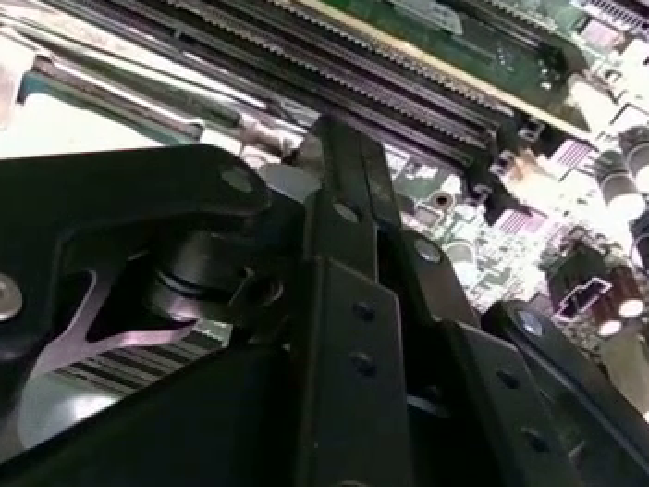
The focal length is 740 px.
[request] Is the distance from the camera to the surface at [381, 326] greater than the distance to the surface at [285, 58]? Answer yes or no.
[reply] no
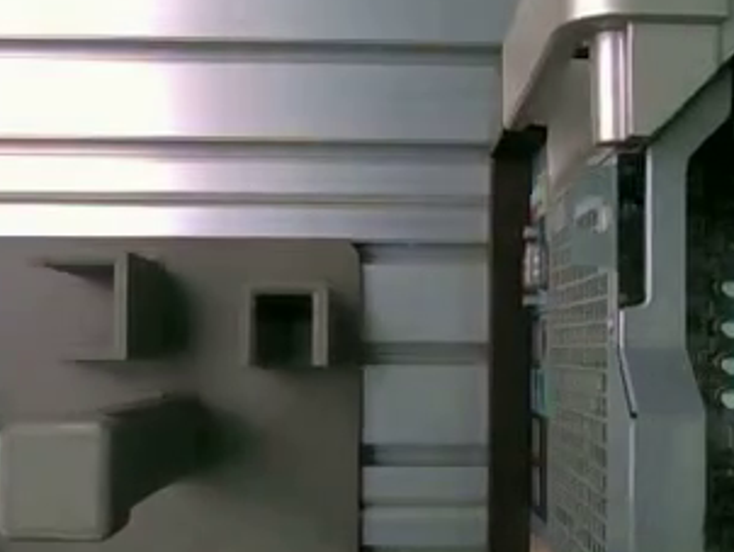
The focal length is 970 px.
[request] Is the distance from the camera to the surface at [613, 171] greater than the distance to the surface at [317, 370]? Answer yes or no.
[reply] no
